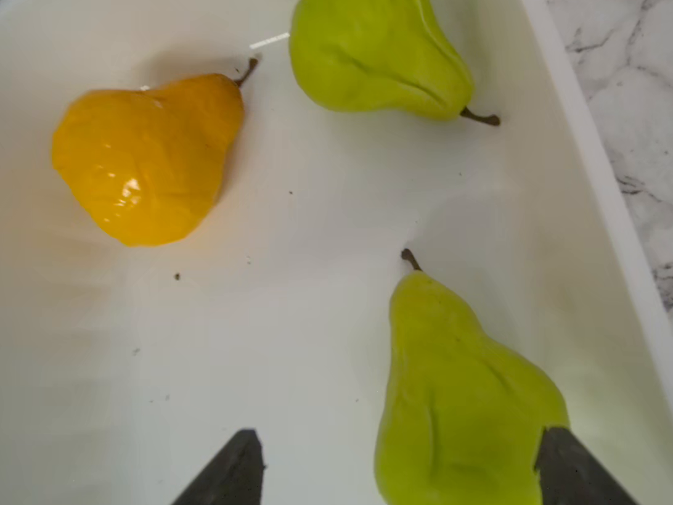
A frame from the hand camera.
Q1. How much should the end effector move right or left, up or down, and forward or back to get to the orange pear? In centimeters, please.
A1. You'd move 10.2 centimeters left, 3.2 centimeters up and 10.0 centimeters forward.

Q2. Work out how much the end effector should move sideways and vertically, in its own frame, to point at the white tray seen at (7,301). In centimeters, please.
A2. Aligning the claw with the white tray seen at (7,301) in the tool frame takes 16.7 centimeters left and 2.1 centimeters down.

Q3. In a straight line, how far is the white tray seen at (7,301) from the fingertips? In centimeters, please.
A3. The gap is 18.6 centimeters.

